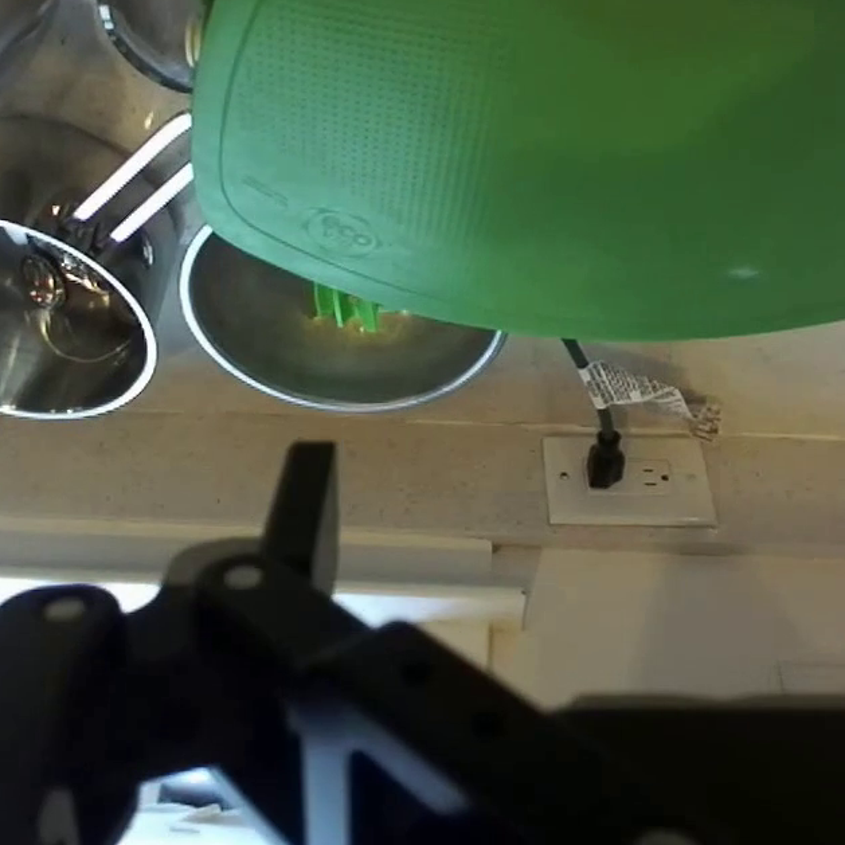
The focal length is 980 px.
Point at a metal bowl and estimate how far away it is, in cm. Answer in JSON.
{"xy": [336, 368], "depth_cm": 67.0}
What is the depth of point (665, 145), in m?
0.289
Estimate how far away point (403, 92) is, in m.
0.278
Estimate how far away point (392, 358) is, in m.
0.672
